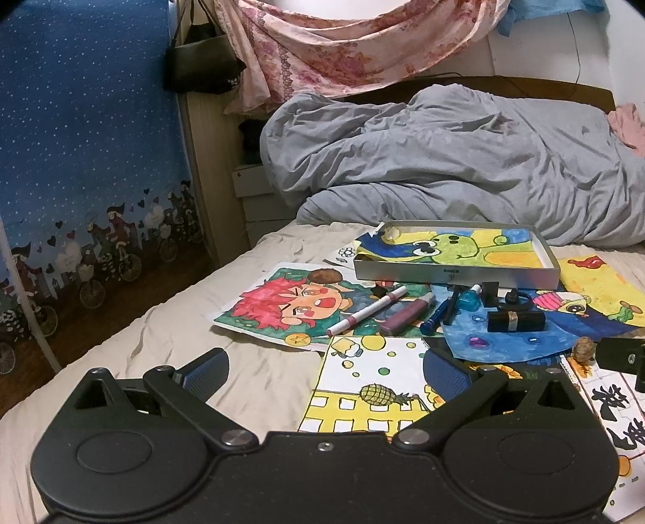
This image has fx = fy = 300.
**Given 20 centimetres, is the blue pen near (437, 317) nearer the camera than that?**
nope

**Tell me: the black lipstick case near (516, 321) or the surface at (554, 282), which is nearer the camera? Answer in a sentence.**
The black lipstick case near (516, 321) sits closer.

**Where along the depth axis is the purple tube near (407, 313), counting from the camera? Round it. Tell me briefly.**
Approximately 38 centimetres.

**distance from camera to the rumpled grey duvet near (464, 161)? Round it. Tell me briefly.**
Close to 63 centimetres.

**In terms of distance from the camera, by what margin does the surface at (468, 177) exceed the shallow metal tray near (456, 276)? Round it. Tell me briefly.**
By about 20 centimetres.

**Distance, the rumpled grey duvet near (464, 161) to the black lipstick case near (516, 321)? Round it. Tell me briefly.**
47 centimetres

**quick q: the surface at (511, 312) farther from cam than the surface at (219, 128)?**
nope

